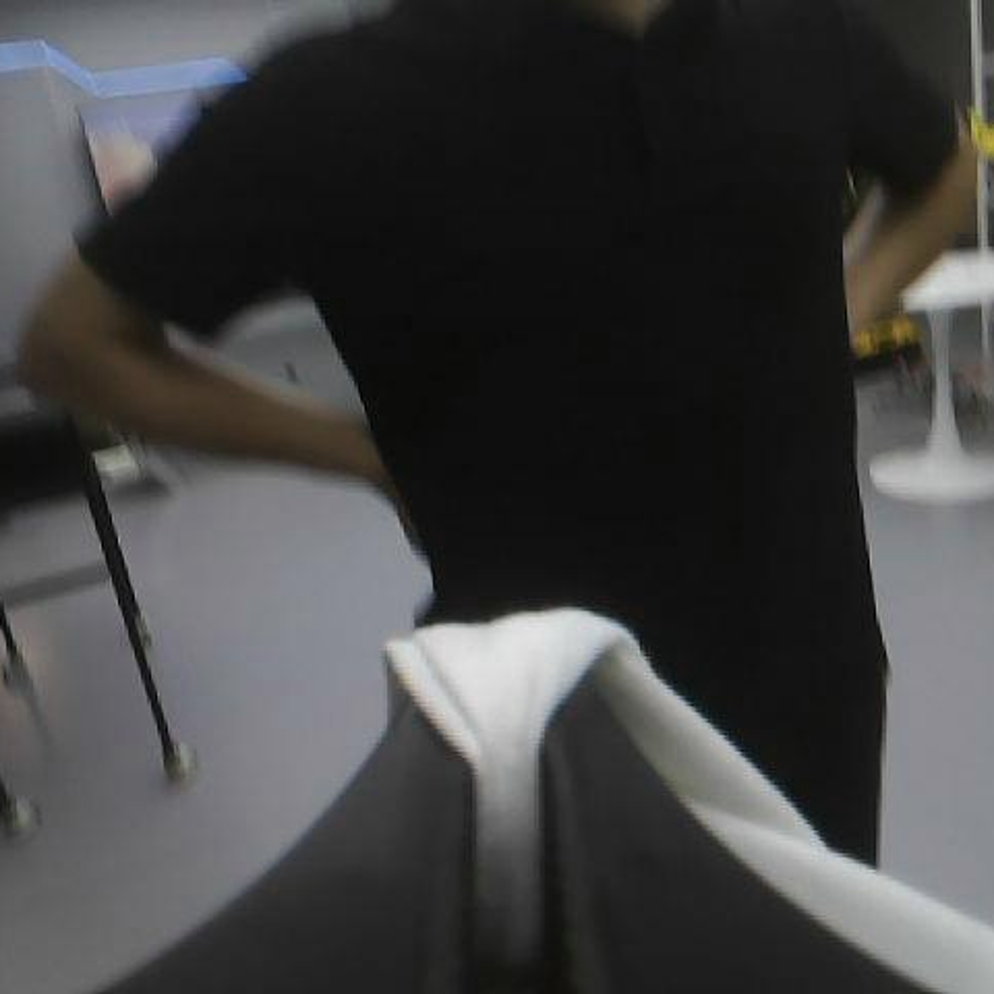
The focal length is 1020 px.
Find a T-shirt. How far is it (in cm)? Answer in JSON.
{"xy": [560, 228], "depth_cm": 61.0}
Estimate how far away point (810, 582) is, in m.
0.70
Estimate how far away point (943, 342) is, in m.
3.48
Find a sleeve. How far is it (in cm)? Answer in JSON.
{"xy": [214, 237], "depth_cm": 65.4}
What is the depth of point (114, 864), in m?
2.02
